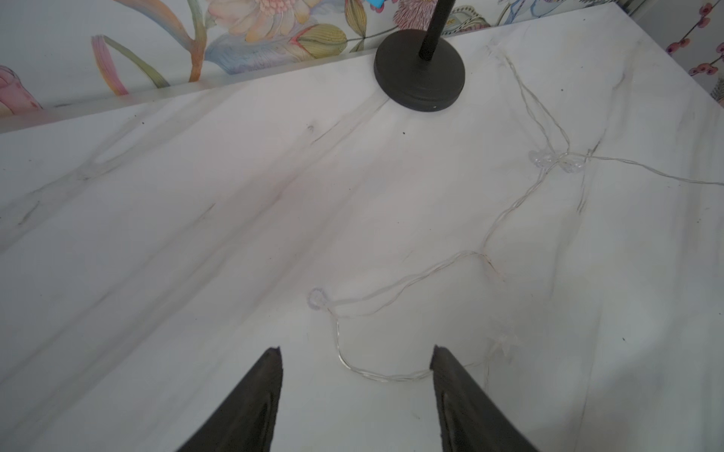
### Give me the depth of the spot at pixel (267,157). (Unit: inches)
9.5 in

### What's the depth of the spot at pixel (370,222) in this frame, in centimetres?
23.3 cm

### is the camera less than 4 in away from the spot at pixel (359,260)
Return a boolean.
false

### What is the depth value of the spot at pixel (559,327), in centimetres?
22.5 cm

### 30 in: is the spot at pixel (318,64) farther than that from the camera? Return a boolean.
false

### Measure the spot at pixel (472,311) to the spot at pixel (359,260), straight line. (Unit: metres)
0.105 m

